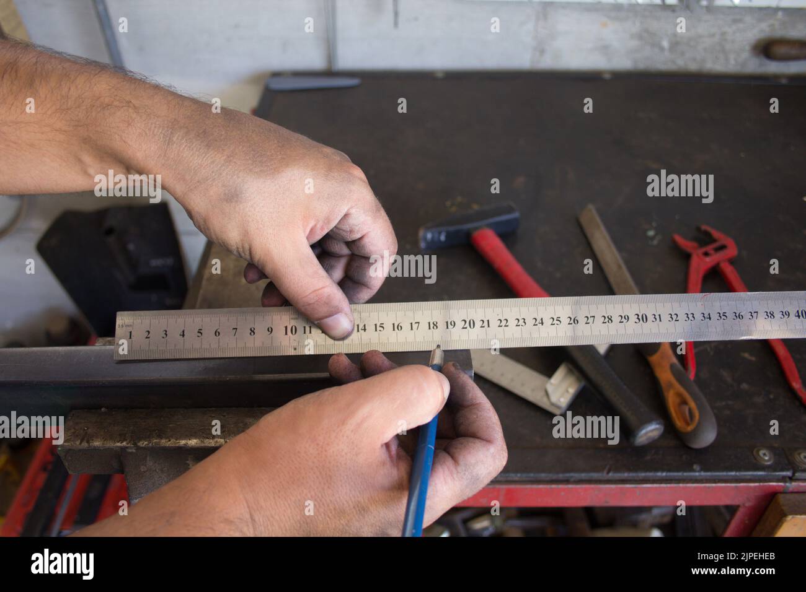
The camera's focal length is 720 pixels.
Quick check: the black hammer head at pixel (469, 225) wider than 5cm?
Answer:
no
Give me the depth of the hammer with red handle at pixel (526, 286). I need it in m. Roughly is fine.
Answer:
roughly 0.60m
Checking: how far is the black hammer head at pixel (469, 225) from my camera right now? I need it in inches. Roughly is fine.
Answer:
roughly 25in
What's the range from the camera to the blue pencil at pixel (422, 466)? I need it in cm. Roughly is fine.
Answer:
roughly 39cm
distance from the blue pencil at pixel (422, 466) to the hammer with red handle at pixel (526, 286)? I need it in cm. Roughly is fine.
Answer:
roughly 25cm
